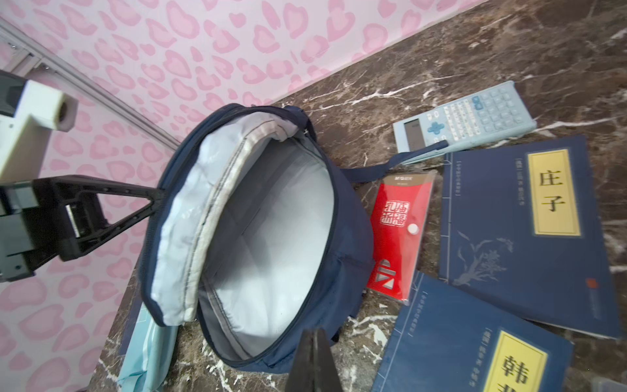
### open gripper how much for the calculator at [488, 116]? Roughly is fine. Reply in plain English.
I'd put it at 8 centimetres.

### Determine the distance from the calculator at [488, 116] to the yellow label at [554, 203]. Roughly is fine. Reply in plain English.
Straight line: 13 centimetres.

### Find the distance between the red pack at [403, 196] and the book at [523, 255]. Roughly is fine. Reply in plain English.
It's about 14 centimetres.

### Given the book at [523, 255] and the red pack at [403, 196], return the one closer to the camera. Reply in plain English.
That would be the book.

